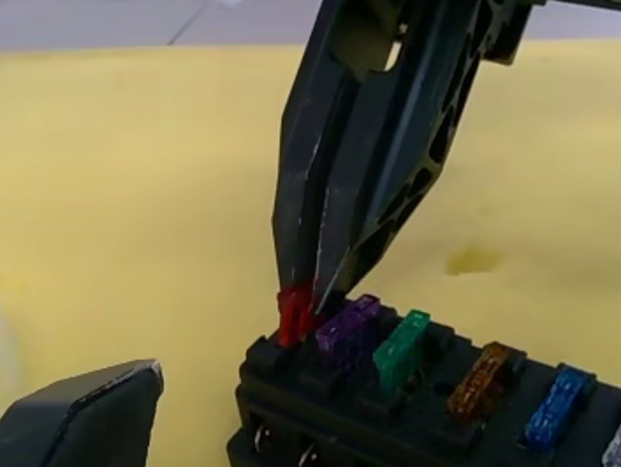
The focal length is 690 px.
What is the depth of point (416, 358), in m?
0.156
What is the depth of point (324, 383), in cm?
15.3
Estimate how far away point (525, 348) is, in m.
0.204
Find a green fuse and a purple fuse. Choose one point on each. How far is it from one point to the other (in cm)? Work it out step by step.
Green fuse: at (398, 355), depth ≈ 15.1 cm
Purple fuse: at (349, 337), depth ≈ 15.7 cm
Offset in the image plane ≈ 1.1 cm
Depth offset = 15.7 - 15.1 = 0.6 cm
Straight-line distance = √(offset in the image plane² + depth offset²) = √(1.1² + 0.6²) = 1.3 cm
